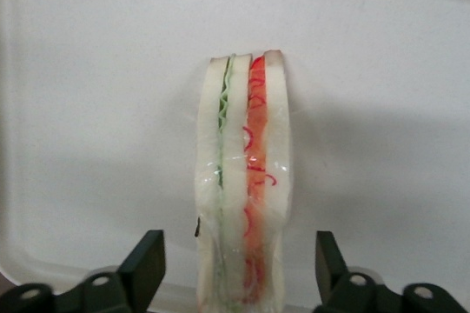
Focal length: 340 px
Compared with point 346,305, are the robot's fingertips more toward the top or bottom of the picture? top
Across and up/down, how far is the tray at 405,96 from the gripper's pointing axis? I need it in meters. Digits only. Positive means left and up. -0.102, 0.067
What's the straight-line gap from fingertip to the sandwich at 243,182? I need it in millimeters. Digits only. 29
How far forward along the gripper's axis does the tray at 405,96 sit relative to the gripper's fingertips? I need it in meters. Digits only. 0.067
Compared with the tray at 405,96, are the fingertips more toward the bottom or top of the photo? bottom
